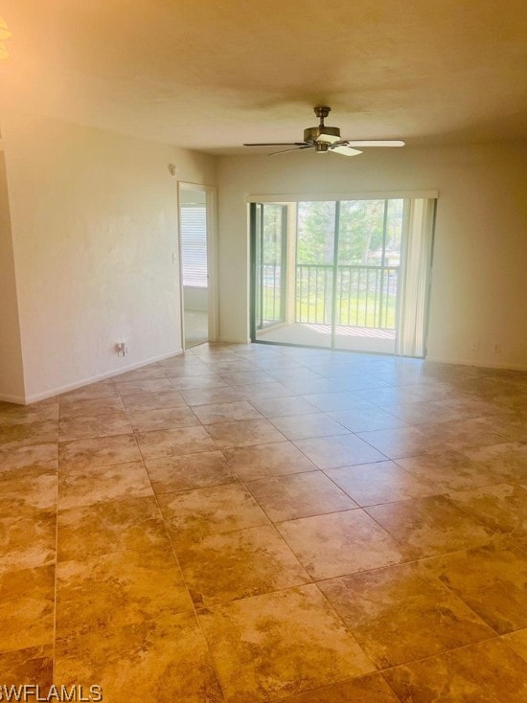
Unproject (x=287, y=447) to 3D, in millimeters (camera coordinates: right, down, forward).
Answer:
(174, 686, 3524)

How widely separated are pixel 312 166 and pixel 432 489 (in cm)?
442

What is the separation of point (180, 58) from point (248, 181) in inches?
148

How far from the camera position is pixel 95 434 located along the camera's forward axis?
147 inches

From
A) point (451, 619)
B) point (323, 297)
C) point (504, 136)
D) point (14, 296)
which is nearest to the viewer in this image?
point (451, 619)

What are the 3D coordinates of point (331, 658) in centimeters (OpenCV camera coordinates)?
(24, 109, 177)

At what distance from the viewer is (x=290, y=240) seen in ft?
24.7

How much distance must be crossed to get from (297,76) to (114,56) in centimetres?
109

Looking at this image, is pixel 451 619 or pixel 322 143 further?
pixel 322 143

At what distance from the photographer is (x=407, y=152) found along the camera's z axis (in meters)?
5.63

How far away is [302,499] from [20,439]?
7.09 feet

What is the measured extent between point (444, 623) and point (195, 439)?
84.3 inches

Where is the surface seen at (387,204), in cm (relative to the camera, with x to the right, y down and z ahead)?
(161, -191, 639)

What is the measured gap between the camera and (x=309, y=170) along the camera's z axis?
20.0 feet

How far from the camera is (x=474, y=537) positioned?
2477 millimetres

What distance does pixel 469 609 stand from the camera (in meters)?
2.00

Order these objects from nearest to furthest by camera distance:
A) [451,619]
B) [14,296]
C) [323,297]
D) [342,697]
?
[342,697] < [451,619] < [14,296] < [323,297]

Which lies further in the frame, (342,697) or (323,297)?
(323,297)

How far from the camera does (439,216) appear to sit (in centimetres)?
568

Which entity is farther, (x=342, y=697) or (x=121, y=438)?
(x=121, y=438)

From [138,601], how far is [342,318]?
19.4 feet

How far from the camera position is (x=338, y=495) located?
288cm

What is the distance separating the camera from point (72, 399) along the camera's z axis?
4.47 metres
